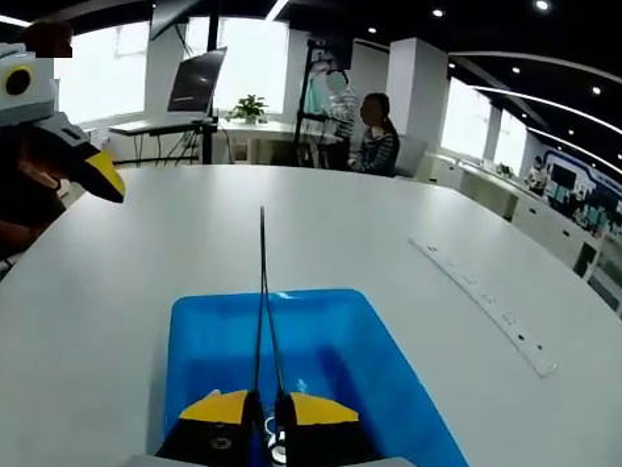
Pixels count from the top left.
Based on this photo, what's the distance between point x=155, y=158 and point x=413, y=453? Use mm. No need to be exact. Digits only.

4529

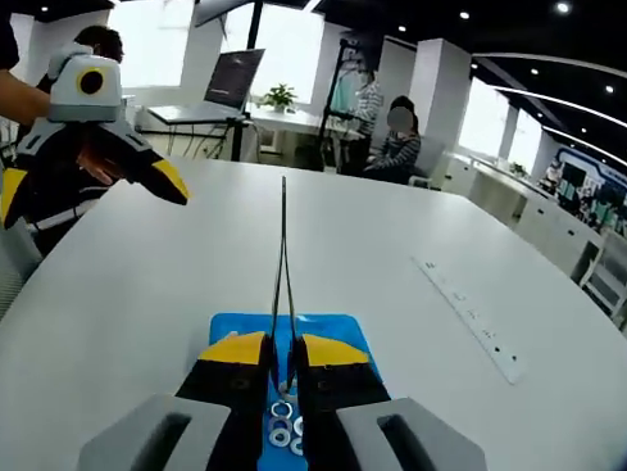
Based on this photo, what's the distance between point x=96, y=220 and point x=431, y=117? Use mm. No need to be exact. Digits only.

4283

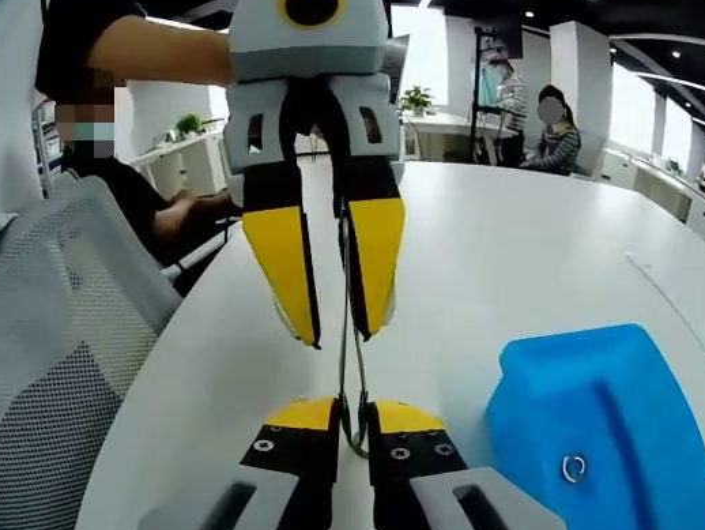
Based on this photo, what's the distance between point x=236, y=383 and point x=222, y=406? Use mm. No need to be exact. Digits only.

20

